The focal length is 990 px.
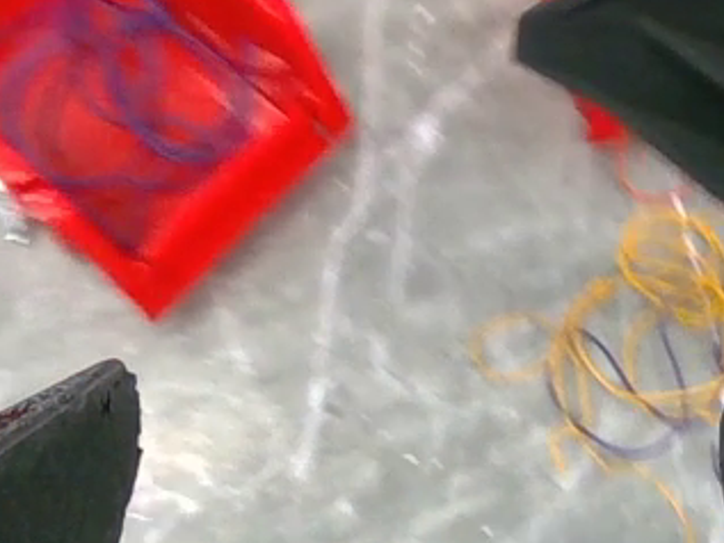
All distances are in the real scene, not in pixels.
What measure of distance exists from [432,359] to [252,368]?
7.8 cm

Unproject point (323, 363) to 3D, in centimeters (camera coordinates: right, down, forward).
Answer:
(-1.5, 4.0, 43.1)

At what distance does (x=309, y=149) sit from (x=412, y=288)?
77 mm

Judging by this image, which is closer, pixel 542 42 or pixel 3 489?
pixel 3 489

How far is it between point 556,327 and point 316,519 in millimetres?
134

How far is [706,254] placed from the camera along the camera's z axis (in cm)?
45.1

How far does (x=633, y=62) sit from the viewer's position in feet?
0.663

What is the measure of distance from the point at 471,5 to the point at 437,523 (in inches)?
9.58

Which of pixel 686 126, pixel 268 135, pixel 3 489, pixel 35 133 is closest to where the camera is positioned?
pixel 3 489

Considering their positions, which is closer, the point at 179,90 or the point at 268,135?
the point at 268,135

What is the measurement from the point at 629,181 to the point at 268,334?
0.597 feet

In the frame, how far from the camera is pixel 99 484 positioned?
0.444ft

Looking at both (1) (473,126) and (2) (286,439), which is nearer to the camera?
(2) (286,439)

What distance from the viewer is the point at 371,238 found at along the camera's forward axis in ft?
1.458

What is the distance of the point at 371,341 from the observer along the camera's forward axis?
17.08 inches

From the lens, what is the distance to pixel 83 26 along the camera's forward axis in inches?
17.76

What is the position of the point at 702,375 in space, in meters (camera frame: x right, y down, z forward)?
(0.156, 0.048, 0.438)

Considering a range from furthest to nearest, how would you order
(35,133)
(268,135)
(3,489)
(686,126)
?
(35,133)
(268,135)
(686,126)
(3,489)

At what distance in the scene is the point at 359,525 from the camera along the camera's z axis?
1.364 feet

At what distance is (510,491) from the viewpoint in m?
0.422

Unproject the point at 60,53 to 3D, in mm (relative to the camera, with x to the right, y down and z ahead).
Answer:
(-130, -96, 448)

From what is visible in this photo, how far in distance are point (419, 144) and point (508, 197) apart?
4.8 cm

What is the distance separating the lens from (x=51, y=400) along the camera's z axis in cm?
12.8
